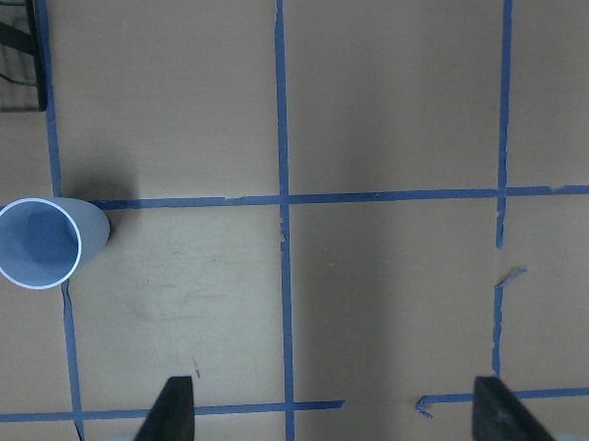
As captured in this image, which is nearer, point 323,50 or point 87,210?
point 87,210

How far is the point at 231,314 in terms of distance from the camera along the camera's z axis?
511 mm

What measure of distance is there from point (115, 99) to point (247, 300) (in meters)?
0.255

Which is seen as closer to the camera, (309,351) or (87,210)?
(87,210)

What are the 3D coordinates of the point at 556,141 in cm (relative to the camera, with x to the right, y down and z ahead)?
(28.6, -8.7, 50.2)

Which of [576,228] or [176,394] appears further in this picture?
[576,228]

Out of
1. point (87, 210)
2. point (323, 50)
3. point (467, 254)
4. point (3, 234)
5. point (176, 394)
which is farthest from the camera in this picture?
point (467, 254)

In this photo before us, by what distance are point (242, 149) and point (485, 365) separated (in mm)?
370

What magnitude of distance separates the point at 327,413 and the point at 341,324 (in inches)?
4.24

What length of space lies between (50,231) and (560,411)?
0.612 meters

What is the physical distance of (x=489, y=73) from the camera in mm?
490

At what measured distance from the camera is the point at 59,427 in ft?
1.703

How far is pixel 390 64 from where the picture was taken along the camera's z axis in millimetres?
485

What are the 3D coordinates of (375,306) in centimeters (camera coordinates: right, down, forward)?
(9.1, 9.7, 51.7)

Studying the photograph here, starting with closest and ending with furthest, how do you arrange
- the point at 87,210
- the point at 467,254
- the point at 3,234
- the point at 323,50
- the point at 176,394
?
the point at 176,394 → the point at 3,234 → the point at 87,210 → the point at 323,50 → the point at 467,254

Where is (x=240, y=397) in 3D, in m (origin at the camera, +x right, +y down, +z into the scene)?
(-0.062, 0.203, 0.524)

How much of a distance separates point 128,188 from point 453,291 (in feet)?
1.232

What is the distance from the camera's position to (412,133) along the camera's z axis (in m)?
0.495

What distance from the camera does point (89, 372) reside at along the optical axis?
1.684 ft

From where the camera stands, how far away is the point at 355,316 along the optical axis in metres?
0.518

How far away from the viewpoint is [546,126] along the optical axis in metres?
0.500

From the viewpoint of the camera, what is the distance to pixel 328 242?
0.506 meters

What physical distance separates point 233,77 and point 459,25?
0.798ft
